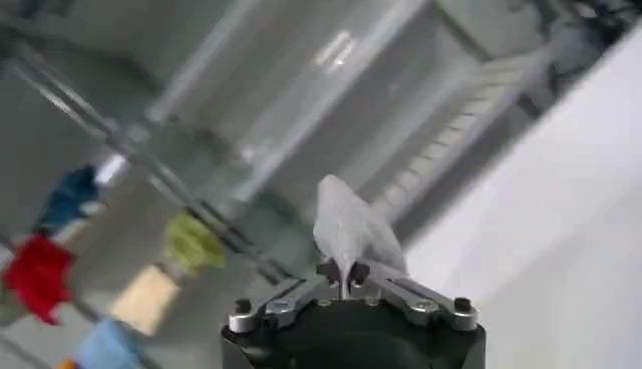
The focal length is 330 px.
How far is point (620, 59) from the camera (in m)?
0.510
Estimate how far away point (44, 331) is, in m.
1.533
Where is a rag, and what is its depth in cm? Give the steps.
Pixel: (193, 241)
Opposite edges: (166, 225), (218, 267)
Apparent span = sqrt((218 - 166)^2 + (267 - 225)^2) = 67 px
Physical span ≈ 20.5 cm
Depth = focal length * physical span / apparent span = 330 * 20.5 / 67 = 101.0 cm
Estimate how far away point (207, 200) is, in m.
0.882
